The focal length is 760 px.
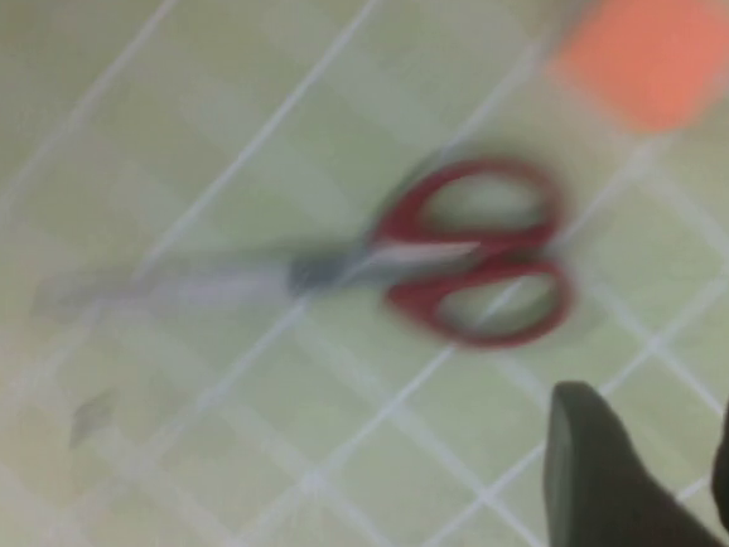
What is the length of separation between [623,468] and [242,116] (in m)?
0.182

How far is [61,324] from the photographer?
25.1 centimetres

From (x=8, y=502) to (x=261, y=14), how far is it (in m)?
0.185

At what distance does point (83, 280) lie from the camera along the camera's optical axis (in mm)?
248

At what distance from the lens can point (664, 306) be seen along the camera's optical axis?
0.869 feet

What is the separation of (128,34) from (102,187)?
0.047 m

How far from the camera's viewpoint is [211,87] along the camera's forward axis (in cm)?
23.8

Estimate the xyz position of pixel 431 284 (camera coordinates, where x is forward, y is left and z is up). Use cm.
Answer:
(25.0, -2.2, -0.4)

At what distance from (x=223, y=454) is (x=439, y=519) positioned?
0.267 ft

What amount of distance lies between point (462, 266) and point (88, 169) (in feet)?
0.404

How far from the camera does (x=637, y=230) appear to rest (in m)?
0.259

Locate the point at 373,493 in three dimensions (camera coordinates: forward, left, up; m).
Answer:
(0.272, -0.003, -0.079)

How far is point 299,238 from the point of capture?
0.250 m

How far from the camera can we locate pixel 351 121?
243 mm

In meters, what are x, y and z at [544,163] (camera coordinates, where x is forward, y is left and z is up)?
(0.248, -0.058, 0.036)

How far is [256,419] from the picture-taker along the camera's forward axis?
262 mm

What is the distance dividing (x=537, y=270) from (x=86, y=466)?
16.8 cm

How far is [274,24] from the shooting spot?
9.28 inches
